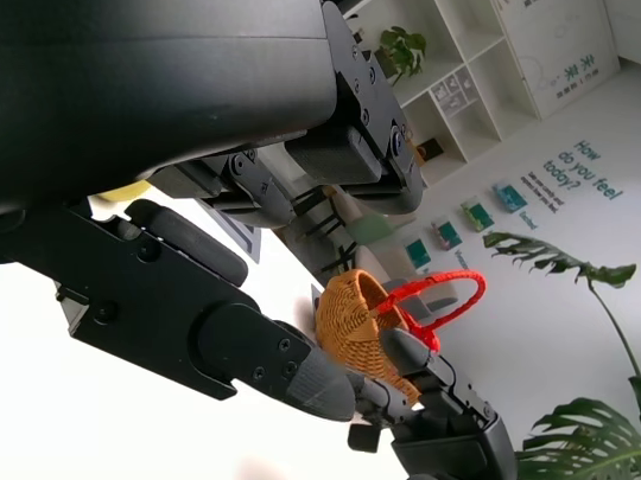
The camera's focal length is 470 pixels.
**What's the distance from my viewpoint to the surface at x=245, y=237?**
60.3 centimeters.

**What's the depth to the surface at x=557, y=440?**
142.5 centimeters.

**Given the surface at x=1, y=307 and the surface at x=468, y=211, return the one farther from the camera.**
The surface at x=468, y=211.

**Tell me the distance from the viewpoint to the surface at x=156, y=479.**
27.4 centimeters.

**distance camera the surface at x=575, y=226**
297.7 centimeters.

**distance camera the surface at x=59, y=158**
6.1 centimeters.

